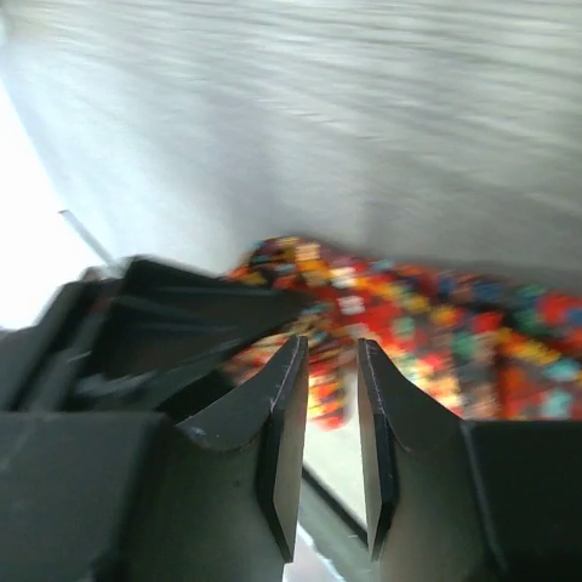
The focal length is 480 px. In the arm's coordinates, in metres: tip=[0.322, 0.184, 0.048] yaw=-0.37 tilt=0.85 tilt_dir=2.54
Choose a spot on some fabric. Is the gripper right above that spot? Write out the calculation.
Fabric: at (498, 348)
Going straight down, the gripper lands at: (393, 307)
Offset right in the picture ≈ 0.041 m
Offset up in the picture ≈ 0.014 m (measured in the arm's xy plane; from this camera angle, the point appears below the landing spot)
Picture right, in the arm's axes = (cos(yaw), sin(yaw)) = (cos(-0.37), sin(-0.37)) = (0.932, -0.362)
Picture up, in the arm's axes = (-sin(yaw), cos(yaw)) = (0.362, 0.932)
Move = offset right × picture right + offset up × picture up = 0.041 × (0.932, -0.362) + 0.014 × (0.362, 0.932) = (0.043, -0.002) m
New position = tip + move = (0.322, 0.184) + (0.043, -0.002) = (0.365, 0.182) m
Distance to move = √(0.043² + (-0.002)²) = 0.043 m
Lined up (within 0.02 m)? 0.043 ≥ 0.02, so no
